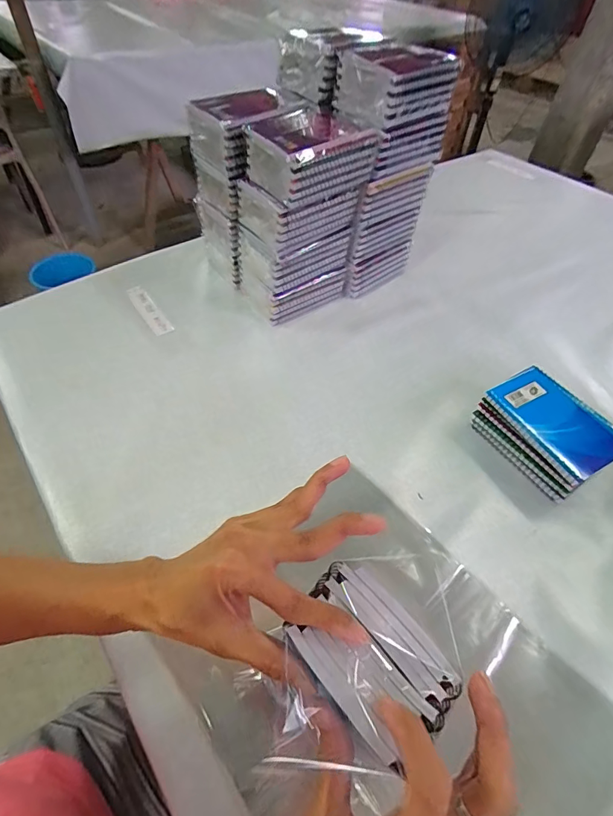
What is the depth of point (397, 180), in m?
0.546
